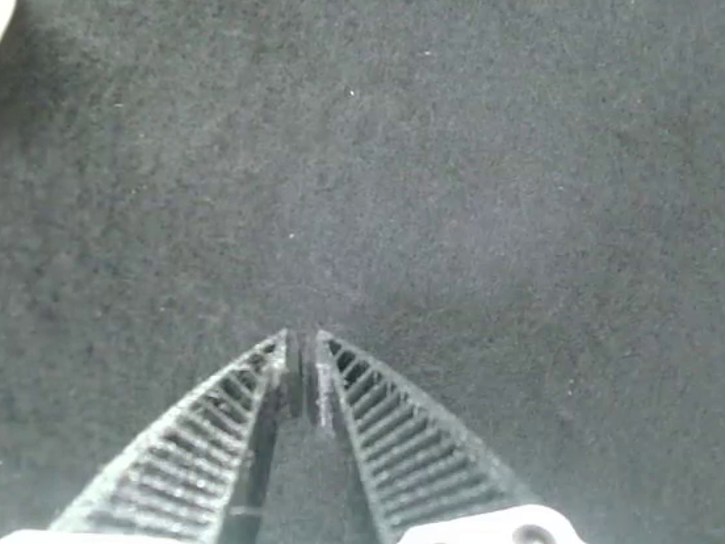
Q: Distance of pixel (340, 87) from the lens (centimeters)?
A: approx. 16.2 cm
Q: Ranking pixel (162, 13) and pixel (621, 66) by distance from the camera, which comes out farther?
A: pixel (621, 66)
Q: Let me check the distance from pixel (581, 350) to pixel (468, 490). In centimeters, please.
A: approx. 10.0 cm
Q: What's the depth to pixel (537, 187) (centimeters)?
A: approx. 17.4 cm
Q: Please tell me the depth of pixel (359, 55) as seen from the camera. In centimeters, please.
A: approx. 16.4 cm
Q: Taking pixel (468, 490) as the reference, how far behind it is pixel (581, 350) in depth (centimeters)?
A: approx. 8.8 cm
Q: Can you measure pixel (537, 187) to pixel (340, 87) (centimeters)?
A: approx. 6.3 cm
